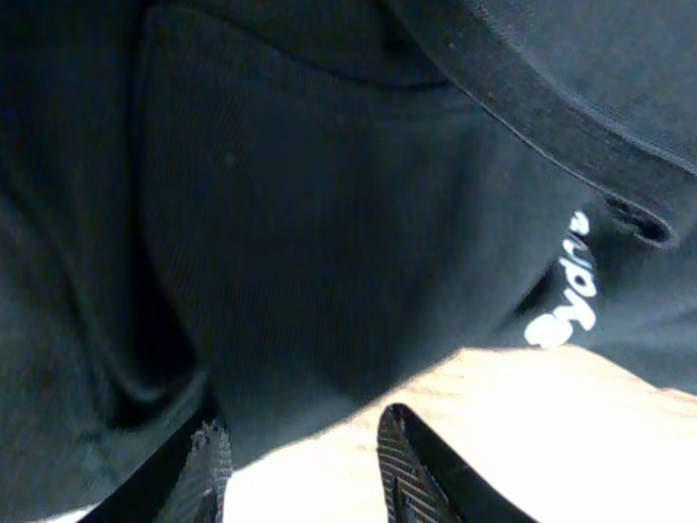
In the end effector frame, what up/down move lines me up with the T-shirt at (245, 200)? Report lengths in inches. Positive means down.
-1.6
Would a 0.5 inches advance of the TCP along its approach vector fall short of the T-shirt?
yes
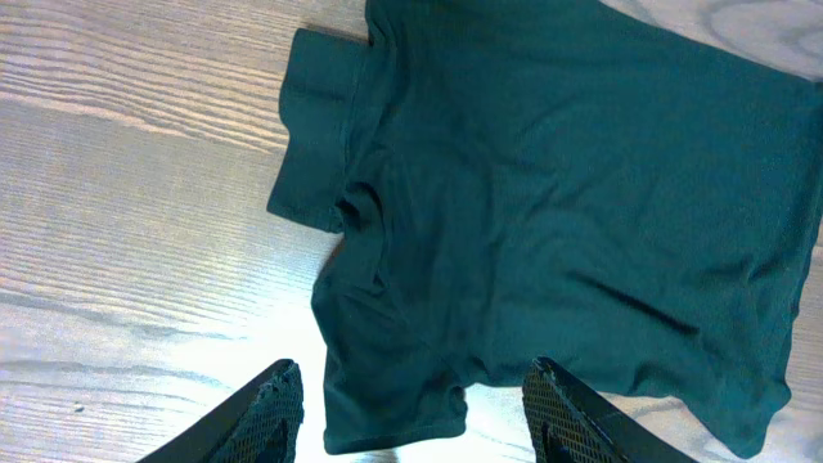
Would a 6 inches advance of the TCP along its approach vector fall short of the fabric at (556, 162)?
yes
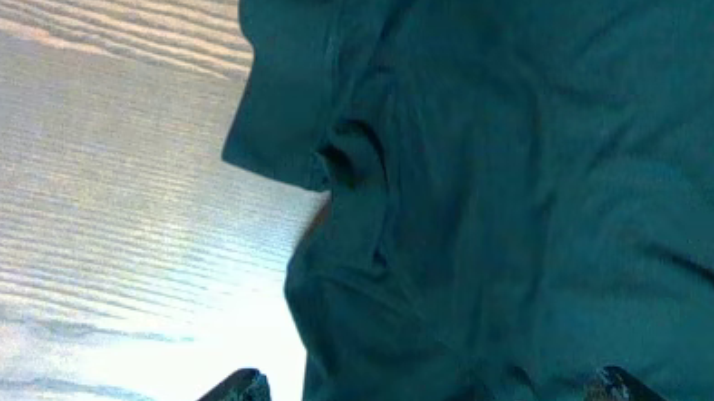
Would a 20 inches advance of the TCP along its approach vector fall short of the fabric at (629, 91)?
no
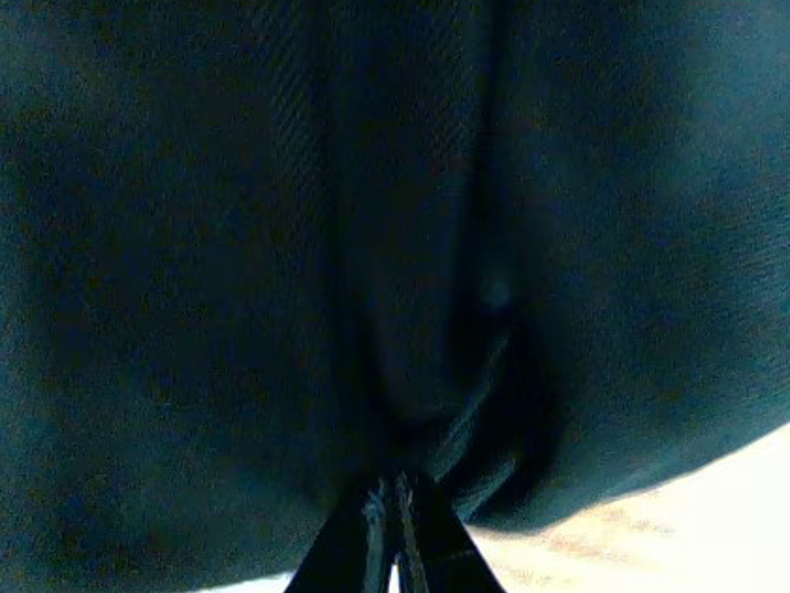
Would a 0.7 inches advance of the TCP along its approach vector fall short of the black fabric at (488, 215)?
yes
